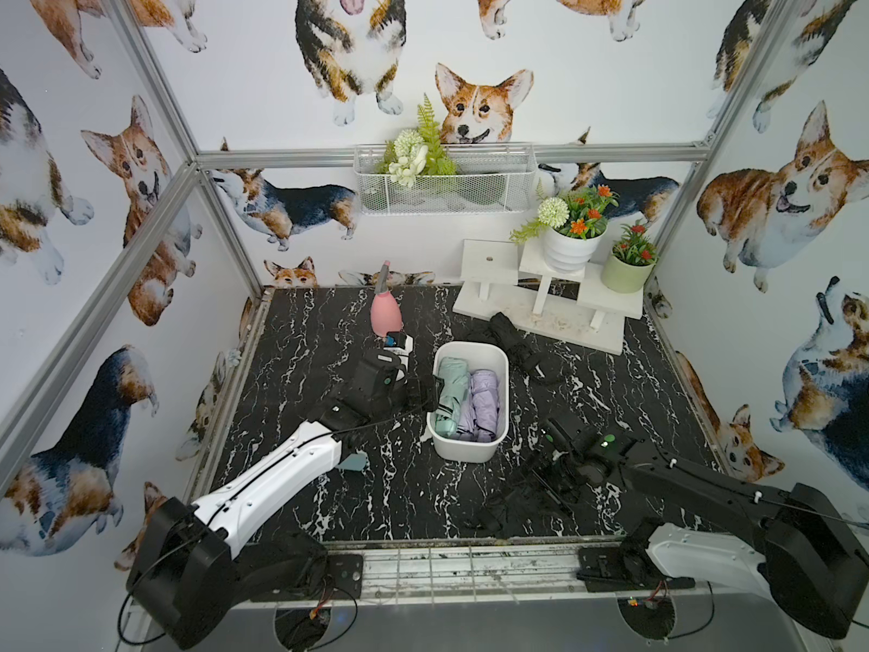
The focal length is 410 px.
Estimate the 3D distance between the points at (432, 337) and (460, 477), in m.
0.389
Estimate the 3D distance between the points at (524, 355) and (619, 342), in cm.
27.9
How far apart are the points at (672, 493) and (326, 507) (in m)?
0.637
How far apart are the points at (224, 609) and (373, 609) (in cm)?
37.5
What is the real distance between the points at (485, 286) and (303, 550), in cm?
77.7
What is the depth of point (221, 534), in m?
0.416
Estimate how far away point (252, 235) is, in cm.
112.4
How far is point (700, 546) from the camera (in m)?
0.573
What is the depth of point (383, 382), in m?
0.625
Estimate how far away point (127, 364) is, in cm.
73.0
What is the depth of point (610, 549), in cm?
77.6
